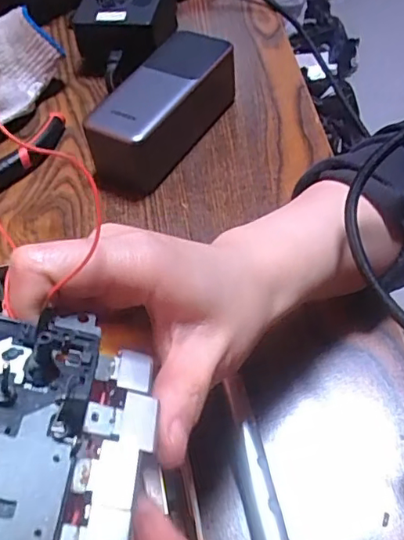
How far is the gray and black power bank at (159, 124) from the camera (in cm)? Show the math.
Opposite edges: (230, 43), (97, 177)
Physical size ≈ 14.2 cm
Size in the image = √((230 - 97)² + (177 - 43)²) = 189 px
Focal length ≈ 550 px
Distance = focal length · physical size / size in the image = 550 · 14.2 / 189 = 41.3 cm
